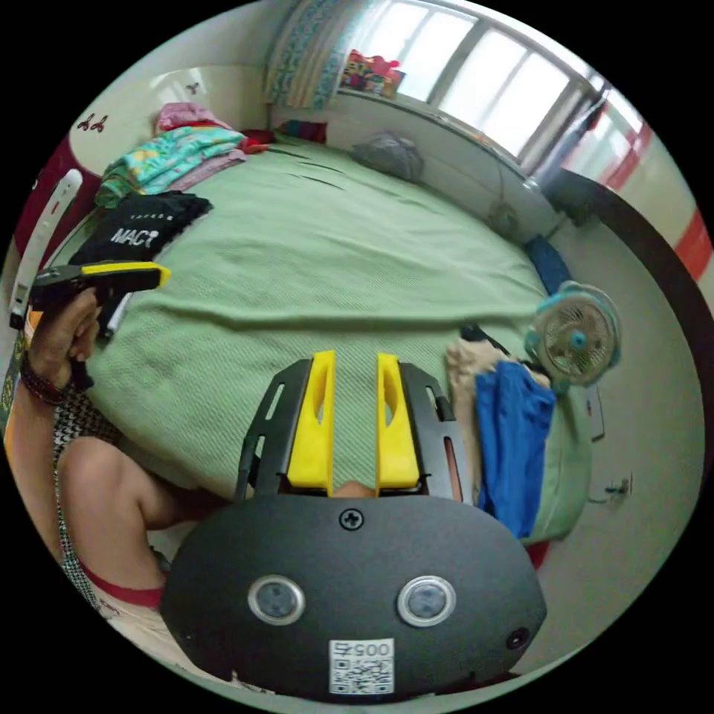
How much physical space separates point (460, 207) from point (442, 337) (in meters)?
1.189

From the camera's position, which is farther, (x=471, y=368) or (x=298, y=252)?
(x=298, y=252)

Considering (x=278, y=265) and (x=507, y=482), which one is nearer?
(x=507, y=482)

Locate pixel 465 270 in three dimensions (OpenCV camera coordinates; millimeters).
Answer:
(342, -289, 575)

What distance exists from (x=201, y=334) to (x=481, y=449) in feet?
1.526

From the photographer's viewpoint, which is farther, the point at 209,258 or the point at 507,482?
the point at 209,258

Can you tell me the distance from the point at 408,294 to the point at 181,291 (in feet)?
1.503

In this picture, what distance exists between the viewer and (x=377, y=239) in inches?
19.52

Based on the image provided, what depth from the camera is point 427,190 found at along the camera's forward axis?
958 mm

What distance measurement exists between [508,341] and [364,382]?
43.5 centimetres

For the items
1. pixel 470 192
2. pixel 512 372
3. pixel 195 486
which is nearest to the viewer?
pixel 195 486

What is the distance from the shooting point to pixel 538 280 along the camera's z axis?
2.838ft

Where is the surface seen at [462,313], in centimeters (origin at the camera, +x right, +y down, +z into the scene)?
(23.1, -10.6, 42.3)

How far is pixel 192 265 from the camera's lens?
30.5cm

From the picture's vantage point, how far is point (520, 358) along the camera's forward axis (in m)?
0.476

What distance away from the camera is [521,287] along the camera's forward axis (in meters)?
0.697

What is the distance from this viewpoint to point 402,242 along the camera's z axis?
528 millimetres

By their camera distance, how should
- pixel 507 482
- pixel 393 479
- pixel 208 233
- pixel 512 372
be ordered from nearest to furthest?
pixel 393 479
pixel 507 482
pixel 512 372
pixel 208 233

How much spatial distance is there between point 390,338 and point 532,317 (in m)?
0.606

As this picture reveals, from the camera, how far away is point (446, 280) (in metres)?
0.502

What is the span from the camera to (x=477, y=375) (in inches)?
11.71

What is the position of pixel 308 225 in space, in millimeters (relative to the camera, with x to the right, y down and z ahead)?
(-125, -336, 445)

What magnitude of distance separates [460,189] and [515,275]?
737 millimetres
